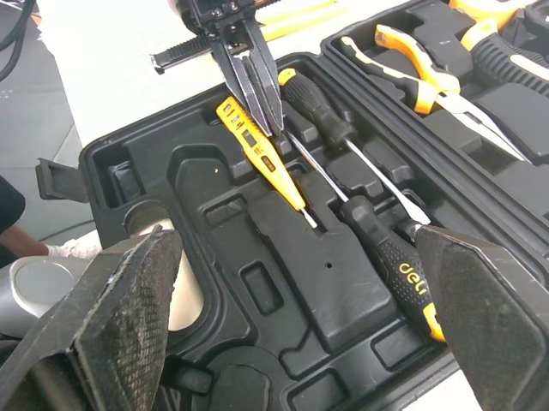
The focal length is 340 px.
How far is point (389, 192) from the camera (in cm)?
20.2
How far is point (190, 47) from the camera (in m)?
0.234
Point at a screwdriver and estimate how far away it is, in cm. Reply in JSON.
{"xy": [260, 151], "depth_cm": 22.2}
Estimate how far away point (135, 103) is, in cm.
30.5
